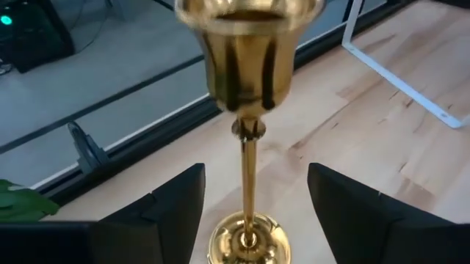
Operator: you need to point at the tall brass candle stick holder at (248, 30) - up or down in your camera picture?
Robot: Up.
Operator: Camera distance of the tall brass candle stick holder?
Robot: 5.1cm.
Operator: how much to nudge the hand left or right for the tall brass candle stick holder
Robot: 0.7cm left.
